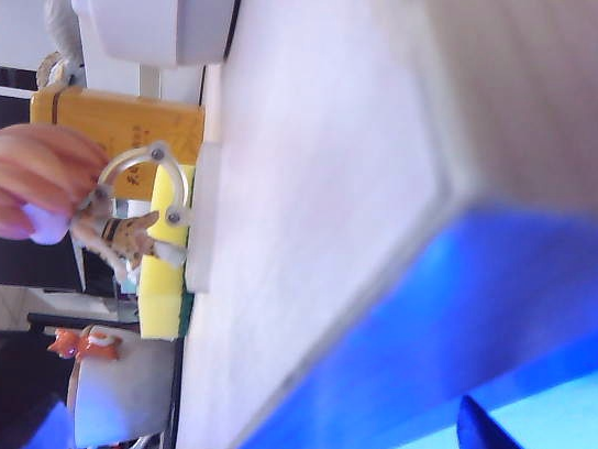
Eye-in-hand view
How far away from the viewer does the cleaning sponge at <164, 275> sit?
approx. 30.4 cm
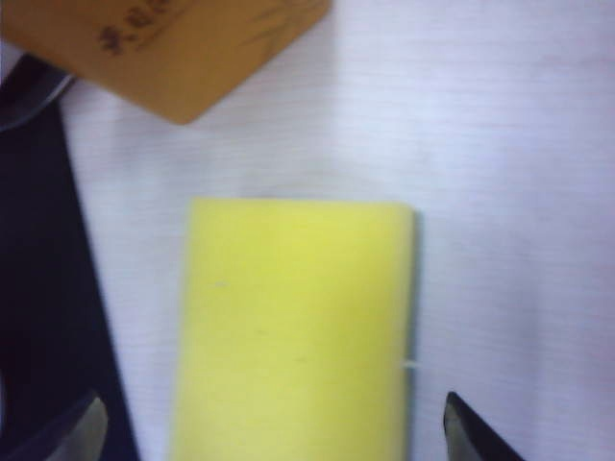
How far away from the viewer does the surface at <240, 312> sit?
approx. 12.6 cm
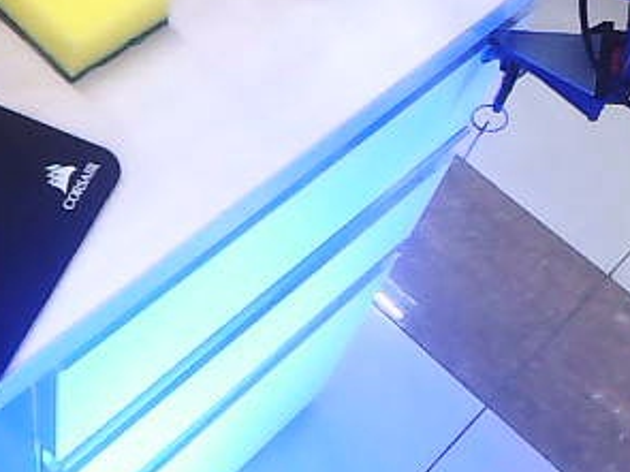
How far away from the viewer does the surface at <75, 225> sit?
approx. 43.3 cm
